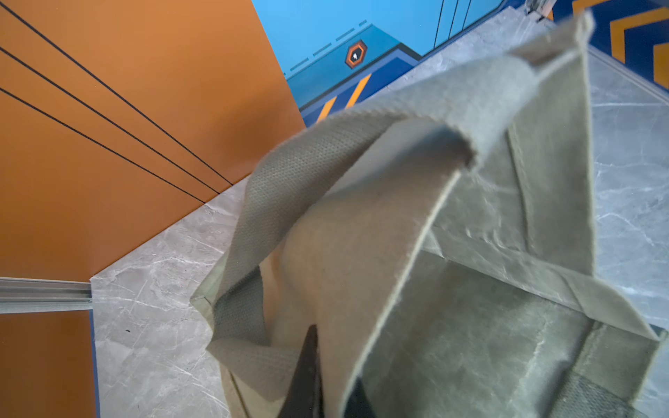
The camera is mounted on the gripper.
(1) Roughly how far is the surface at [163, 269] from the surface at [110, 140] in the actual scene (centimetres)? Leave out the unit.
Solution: 26.9
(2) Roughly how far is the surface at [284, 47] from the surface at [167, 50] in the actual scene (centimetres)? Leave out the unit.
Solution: 15.4
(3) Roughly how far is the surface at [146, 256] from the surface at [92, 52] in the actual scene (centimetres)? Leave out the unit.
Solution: 39.1
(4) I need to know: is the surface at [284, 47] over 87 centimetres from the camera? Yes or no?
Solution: no
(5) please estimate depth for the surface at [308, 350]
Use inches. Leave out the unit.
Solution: 3.0
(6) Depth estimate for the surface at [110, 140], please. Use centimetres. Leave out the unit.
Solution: 32.9
